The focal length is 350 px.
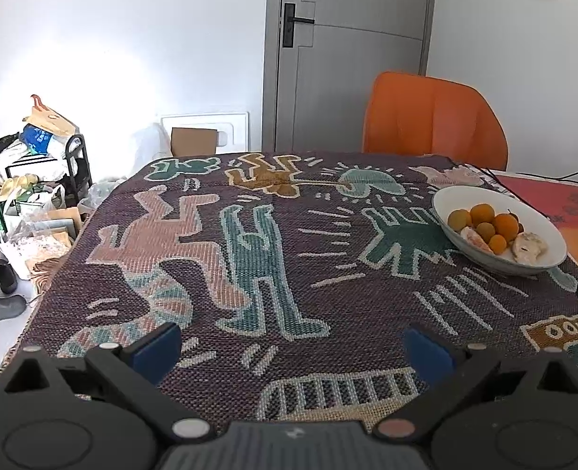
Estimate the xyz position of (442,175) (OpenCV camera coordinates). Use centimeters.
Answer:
(28.5, -11.1, 60.4)

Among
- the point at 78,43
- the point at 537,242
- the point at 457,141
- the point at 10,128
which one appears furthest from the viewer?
the point at 10,128

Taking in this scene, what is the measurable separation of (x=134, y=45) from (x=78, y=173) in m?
0.740

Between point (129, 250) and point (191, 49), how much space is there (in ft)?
5.012

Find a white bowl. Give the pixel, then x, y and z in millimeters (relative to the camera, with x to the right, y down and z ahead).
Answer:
(548, 236), at (370, 0, 401)

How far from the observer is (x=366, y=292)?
339mm

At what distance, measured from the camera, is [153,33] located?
1.450 m

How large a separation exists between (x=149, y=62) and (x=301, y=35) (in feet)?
2.547

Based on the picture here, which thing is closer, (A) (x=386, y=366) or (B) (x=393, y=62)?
(A) (x=386, y=366)

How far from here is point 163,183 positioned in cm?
52.2

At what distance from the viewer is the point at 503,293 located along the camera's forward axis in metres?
0.335

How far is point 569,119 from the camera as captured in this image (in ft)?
2.699

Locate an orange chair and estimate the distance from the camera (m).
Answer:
(432, 120), 0.925 m

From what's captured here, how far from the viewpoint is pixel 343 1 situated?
1481 mm

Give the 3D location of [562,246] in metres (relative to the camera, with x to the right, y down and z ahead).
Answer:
(0.367, 0.013, 0.366)

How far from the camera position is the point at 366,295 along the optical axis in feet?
1.108

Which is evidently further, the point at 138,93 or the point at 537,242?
the point at 138,93

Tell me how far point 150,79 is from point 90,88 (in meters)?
0.347

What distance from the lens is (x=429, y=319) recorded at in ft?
1.014
